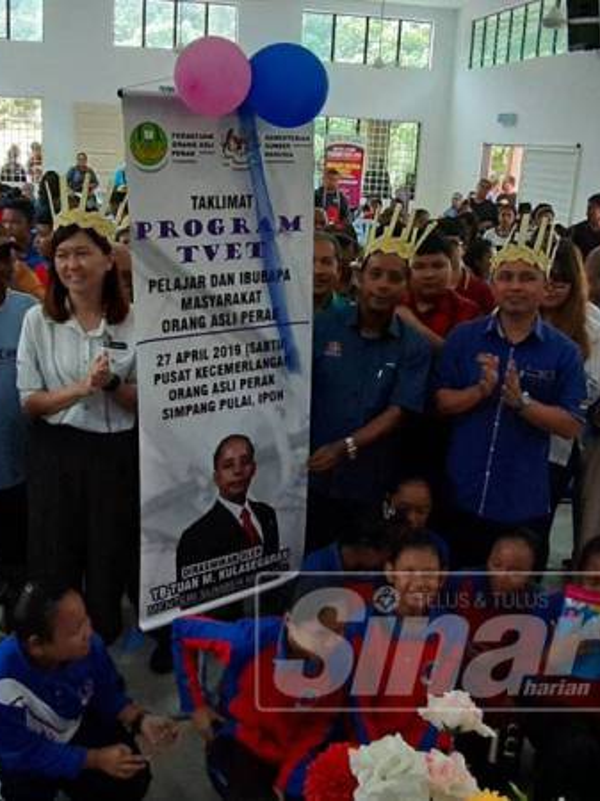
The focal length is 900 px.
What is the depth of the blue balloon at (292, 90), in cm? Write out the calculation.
Opposite edges: (287, 42), (287, 128)
Real size ~ 21.4 cm
Apparent size = 128 - 42 = 86 px
Distance = focal length * real size / apparent size = 900 * 21.4 / 86 = 224.0 cm
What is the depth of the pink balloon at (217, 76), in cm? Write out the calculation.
Opposite edges: (212, 35), (212, 117)
Real size ~ 19.3 cm
Apparent size = 117 - 35 = 82 px
Distance = focal length * real size / apparent size = 900 * 19.3 / 82 = 211.8 cm
